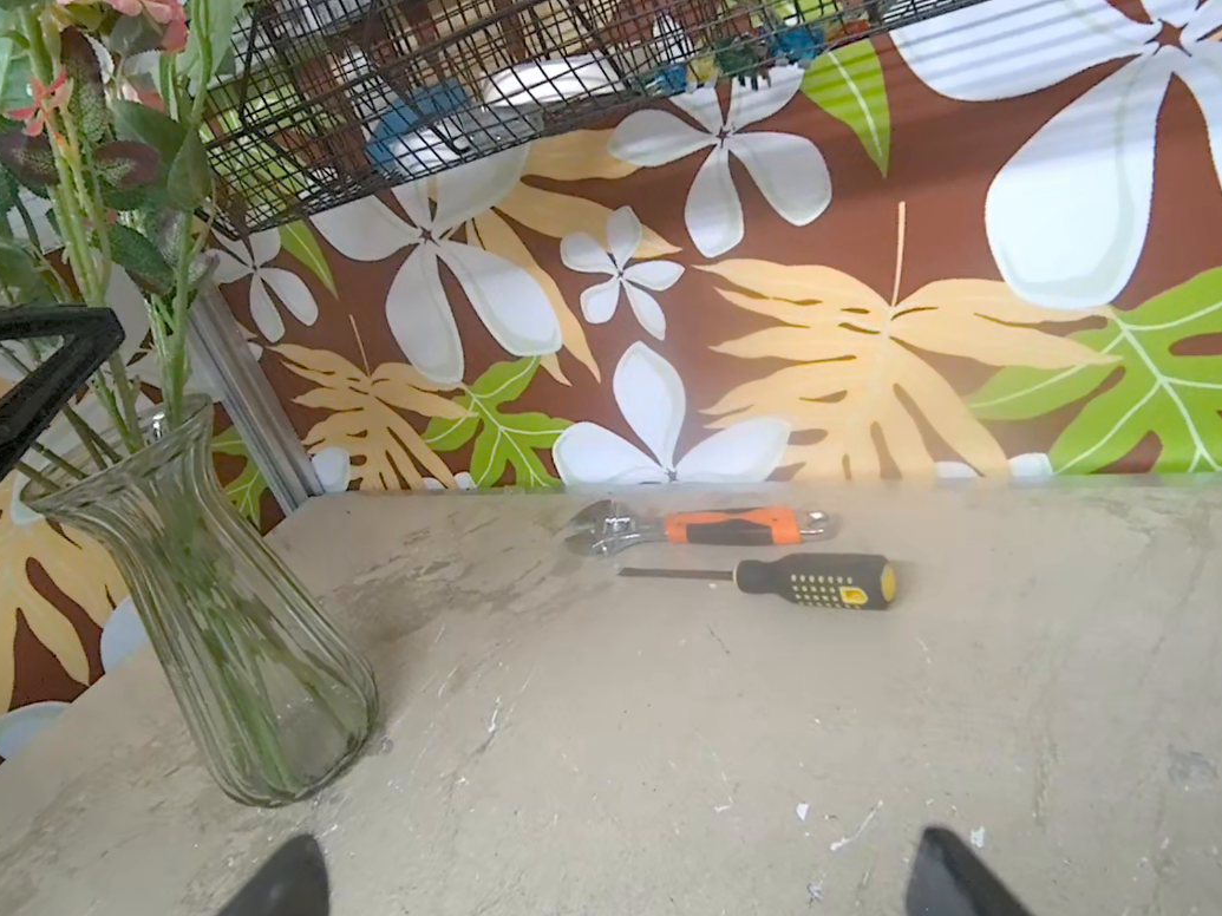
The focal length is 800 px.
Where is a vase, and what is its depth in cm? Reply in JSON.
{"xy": [274, 687], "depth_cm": 46.3}
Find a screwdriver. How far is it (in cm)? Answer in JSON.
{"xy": [817, 580], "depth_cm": 44.2}
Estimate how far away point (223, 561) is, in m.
0.45
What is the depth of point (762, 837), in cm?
34.9
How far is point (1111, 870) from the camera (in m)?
0.29
